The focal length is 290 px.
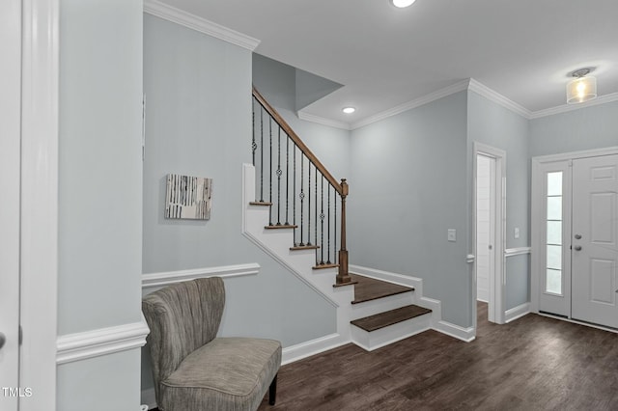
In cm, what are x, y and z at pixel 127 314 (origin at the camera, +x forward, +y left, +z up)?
(115, 71, -43)

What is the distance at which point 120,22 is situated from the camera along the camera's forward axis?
1133mm

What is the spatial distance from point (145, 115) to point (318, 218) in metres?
2.84

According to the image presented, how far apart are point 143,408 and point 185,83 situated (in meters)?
2.03

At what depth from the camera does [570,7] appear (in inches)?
77.9

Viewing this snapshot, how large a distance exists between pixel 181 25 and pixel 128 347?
6.94 feet

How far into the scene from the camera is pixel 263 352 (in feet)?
5.98

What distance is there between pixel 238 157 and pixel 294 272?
3.65 feet

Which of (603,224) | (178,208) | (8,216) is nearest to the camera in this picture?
(8,216)

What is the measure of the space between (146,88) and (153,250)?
110cm

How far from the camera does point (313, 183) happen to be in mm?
4297

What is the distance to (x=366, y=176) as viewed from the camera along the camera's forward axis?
4395mm

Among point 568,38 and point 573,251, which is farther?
point 573,251

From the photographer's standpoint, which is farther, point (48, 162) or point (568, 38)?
point (568, 38)

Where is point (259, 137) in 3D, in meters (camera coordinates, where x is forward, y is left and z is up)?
(3.71, 0.63, 0.87)

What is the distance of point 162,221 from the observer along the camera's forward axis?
2029 millimetres

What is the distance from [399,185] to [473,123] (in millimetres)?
1101

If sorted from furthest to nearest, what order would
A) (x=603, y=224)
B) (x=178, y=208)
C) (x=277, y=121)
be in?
(x=603, y=224) > (x=277, y=121) > (x=178, y=208)

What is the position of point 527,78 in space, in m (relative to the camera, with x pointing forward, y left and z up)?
(3.07, -2.30, 1.34)

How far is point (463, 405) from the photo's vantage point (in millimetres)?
2057

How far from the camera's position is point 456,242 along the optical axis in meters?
3.18

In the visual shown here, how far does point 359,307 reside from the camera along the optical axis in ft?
10.3

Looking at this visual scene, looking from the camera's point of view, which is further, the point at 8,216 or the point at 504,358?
the point at 504,358
